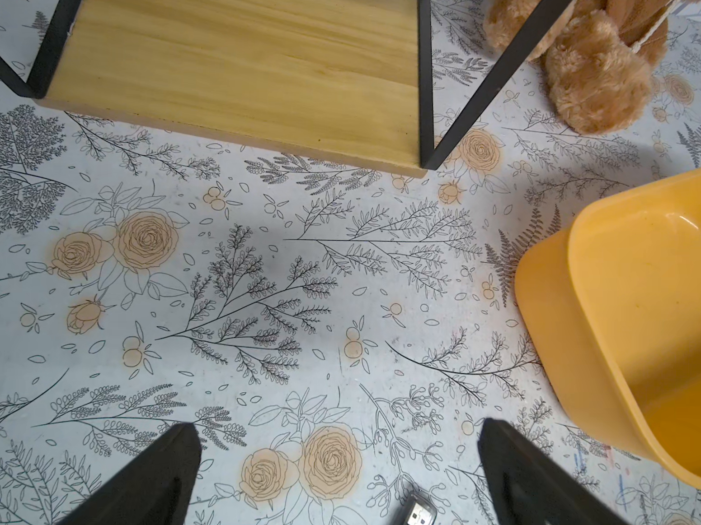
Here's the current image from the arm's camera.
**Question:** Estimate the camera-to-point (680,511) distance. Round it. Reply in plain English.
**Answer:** 24 centimetres from the camera.

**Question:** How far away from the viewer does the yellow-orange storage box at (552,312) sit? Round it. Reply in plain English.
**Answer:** Its depth is about 21 centimetres.

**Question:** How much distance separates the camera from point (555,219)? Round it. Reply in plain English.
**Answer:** Point (555,219) sits about 28 centimetres away.

